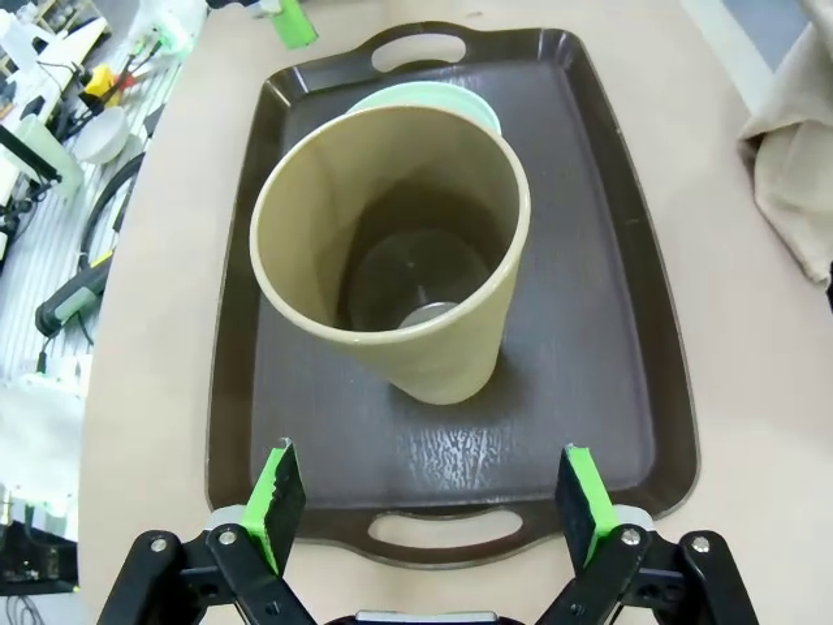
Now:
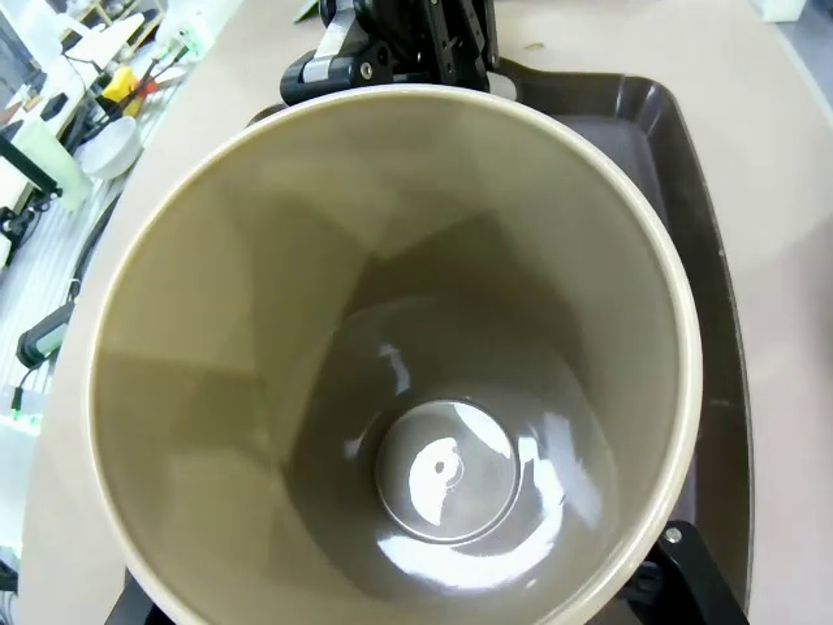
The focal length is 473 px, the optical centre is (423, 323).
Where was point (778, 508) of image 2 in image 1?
[692, 294]
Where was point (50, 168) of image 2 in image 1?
[49, 158]
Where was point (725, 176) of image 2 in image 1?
[623, 90]
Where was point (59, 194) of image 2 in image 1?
[59, 180]
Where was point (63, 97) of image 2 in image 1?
[40, 99]
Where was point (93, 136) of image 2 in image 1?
[77, 130]
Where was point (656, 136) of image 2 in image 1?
[570, 68]
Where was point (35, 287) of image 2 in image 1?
[39, 270]
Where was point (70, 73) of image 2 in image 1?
[43, 77]
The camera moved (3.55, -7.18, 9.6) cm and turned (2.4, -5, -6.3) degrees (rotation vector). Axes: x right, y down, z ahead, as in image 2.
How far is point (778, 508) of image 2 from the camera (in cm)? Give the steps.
In image 1: (692, 294)
Lens distortion: too large to triangulate
Depth ≈ 16.0 cm
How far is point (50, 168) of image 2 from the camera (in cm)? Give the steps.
In image 1: (49, 158)
Lens distortion: too large to triangulate
Depth ≈ 51.8 cm
